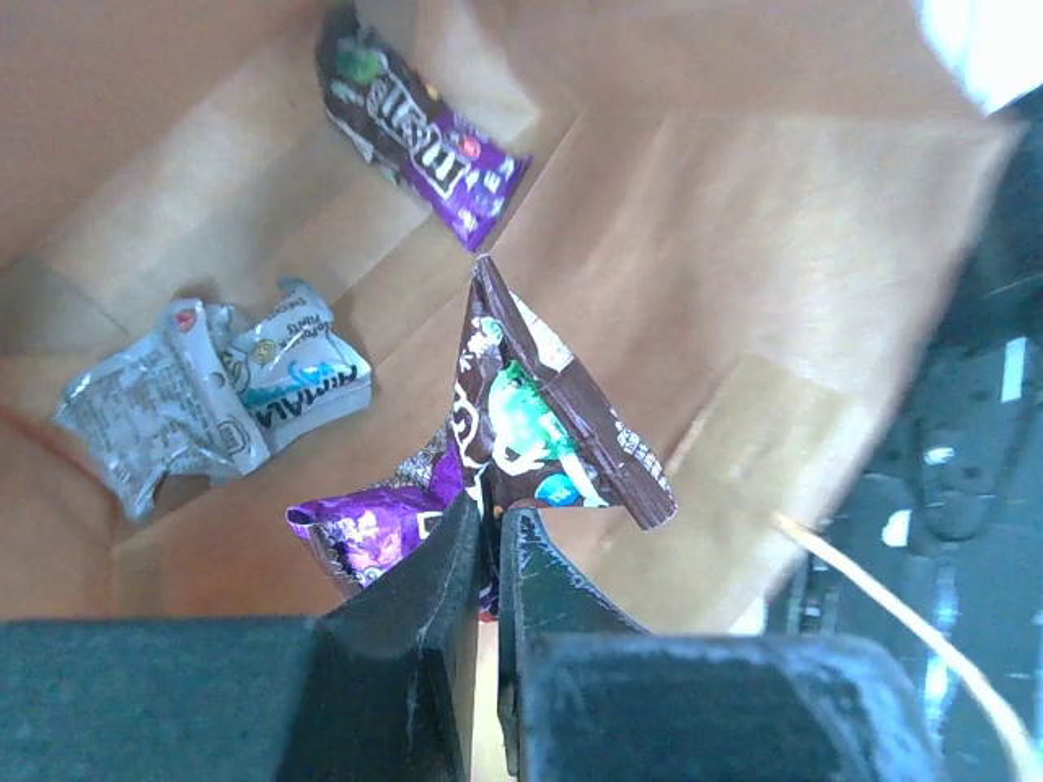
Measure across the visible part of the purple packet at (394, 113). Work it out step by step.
Physical size ≈ 12.1 cm
Edge pixels: (316, 47), (505, 208)
Size in pixels = √((505 − 316)² + (208 − 47)²) = 248 px
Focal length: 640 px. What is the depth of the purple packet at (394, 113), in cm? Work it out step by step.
Depth = focal length × physical size / size in pixels = 640 × 12.1 / 248 = 31.2 cm
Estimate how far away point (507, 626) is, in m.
0.07
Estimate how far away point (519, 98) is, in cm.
35.4
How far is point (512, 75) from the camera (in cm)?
34.9
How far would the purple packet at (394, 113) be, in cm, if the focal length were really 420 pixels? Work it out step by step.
Depth = focal length × physical size / size in pixels = 420 × 12.1 / 248 = 20.5 cm
